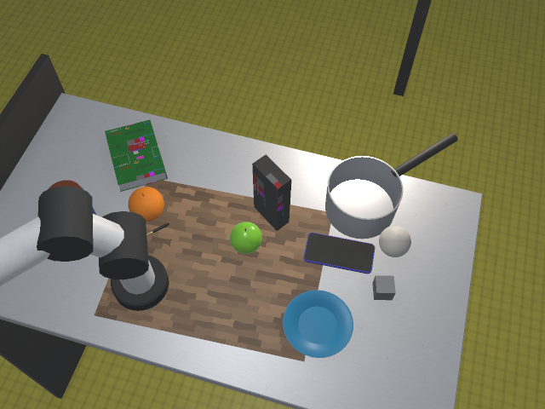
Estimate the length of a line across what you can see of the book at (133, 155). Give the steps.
Real span ≈ 11.5 cm
Opposite edges: (112, 161), (158, 149)
Span in pixels = √((158 − 112)² + (161 − 149)²) = 48 px
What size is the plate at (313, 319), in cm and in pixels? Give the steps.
Real span ≈ 14.6 cm
Opposite edges: (293, 299), (342, 348)
Span in pixels = √((342 − 293)² + (348 − 299)²) = 69 px
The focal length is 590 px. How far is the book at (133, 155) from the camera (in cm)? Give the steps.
Depth = focal length × real span ÷ span in pixels = 590 × 11.5 ÷ 48 = 141.4 cm
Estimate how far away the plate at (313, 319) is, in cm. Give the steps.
Depth = focal length × real span ÷ span in pixels = 590 × 14.6 ÷ 69 = 124.8 cm
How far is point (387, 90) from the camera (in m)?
2.83
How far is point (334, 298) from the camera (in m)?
1.27
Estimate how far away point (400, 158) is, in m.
2.63
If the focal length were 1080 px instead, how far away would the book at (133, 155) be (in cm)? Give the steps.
Depth = focal length × real span ÷ span in pixels = 1080 × 11.5 ÷ 48 = 258.8 cm
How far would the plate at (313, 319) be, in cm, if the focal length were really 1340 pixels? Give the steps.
Depth = focal length × real span ÷ span in pixels = 1340 × 14.6 ÷ 69 = 283.5 cm
